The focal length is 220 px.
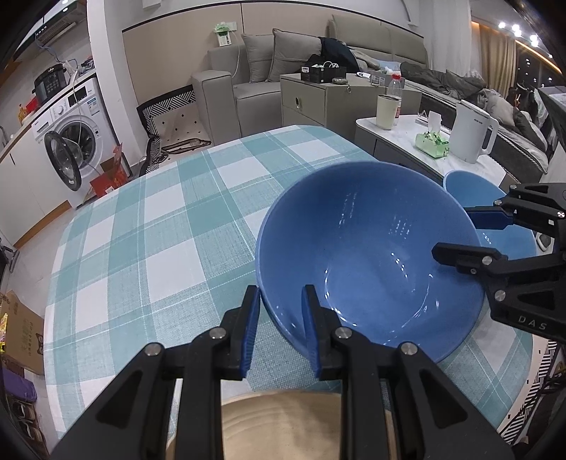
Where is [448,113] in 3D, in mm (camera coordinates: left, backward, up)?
(-1166, -992, 846)

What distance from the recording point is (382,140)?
2.155 feet

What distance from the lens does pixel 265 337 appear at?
0.188m

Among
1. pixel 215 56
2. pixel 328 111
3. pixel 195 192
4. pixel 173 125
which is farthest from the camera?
pixel 173 125

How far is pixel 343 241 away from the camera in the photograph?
19.8cm

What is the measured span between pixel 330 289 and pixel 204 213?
21.2 cm

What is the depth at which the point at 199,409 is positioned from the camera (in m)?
0.041

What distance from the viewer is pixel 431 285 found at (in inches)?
5.84

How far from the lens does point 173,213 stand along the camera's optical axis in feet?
1.013

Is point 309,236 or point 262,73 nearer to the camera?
point 309,236

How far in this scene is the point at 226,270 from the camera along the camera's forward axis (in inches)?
9.41

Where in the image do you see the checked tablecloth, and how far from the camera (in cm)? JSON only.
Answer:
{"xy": [149, 226], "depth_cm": 29.4}

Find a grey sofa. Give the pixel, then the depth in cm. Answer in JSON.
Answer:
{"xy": [261, 70], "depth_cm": 135.5}

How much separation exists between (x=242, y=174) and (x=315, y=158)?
13.8 cm

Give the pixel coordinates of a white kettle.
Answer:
(471, 131)

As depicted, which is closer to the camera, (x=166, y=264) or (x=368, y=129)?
(x=166, y=264)

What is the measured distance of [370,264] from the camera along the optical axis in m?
0.192

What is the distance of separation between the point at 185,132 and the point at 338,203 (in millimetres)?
2008

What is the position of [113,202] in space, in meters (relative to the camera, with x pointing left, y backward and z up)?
(0.349, -0.349, 0.068)

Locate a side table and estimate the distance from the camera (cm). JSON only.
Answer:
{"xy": [399, 127], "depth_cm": 72.4}

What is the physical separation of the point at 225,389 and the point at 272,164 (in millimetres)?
349
